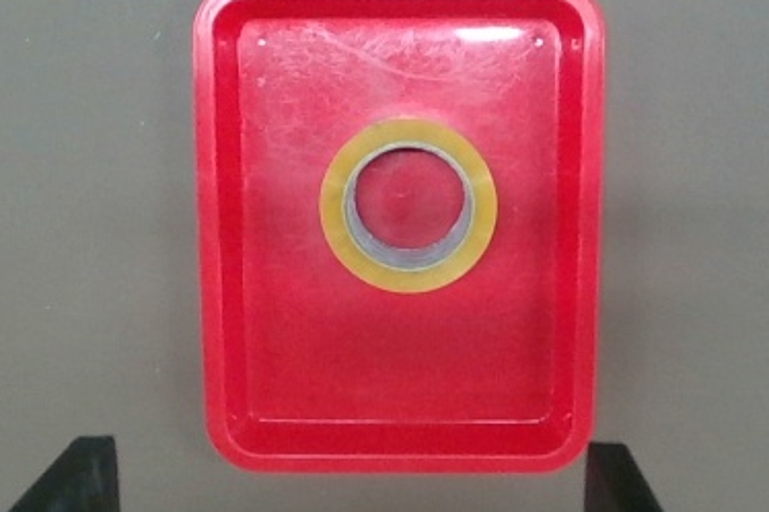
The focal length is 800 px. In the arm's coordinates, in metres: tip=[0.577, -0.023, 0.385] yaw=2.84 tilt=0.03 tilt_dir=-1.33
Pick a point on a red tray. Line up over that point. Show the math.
Red tray: pixel (399, 297)
Where the gripper would land: (400, 207)
Error right in the image ~ -0.001 m
Error up in the image ~ -0.063 m
Image right, in the arm's axes = (cos(yaw), sin(yaw)) = (cos(2.84), sin(2.84)) = (-0.955, 0.297)
Image up, in the arm's axes = (-sin(yaw), cos(yaw)) = (-0.297, -0.955)
Move = error right * image right + error up * image up = -0.001 * (-0.955, 0.297) + (-0.063) * (-0.297, -0.955) = (0.020, 0.060) m
Target = tip + move = (0.577, -0.023) + (0.020, 0.060) = (0.597, 0.037) m
Length of the move = sqrt(0.020**2 + 0.060**2) = 0.063 m
Already lined up (within 0.02 m)? 0.063 >= 0.02, so no
